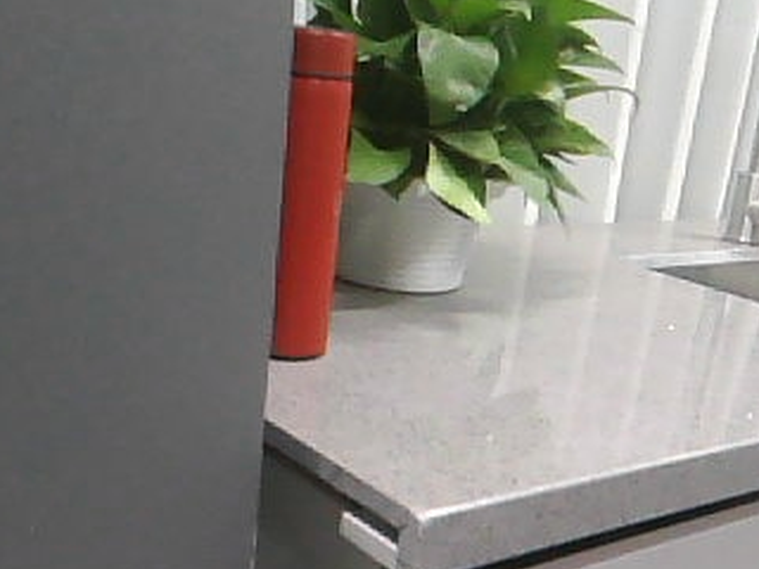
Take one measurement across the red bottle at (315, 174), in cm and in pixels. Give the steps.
True span ≈ 23.5 cm
Edge pixels: (301, 358), (327, 30)
Apparent span = √((327 − 301)² + (358 − 30)²) = 329 px
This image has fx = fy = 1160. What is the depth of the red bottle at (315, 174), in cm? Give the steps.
Distance = focal length × true span ÷ apparent span = 1160 × 23.5 ÷ 329 = 82.9 cm
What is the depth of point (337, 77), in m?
0.79
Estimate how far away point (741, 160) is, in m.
1.71
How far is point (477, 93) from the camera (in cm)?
93.9
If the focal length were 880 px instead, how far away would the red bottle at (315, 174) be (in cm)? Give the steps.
Distance = focal length × true span ÷ apparent span = 880 × 23.5 ÷ 329 = 62.9 cm
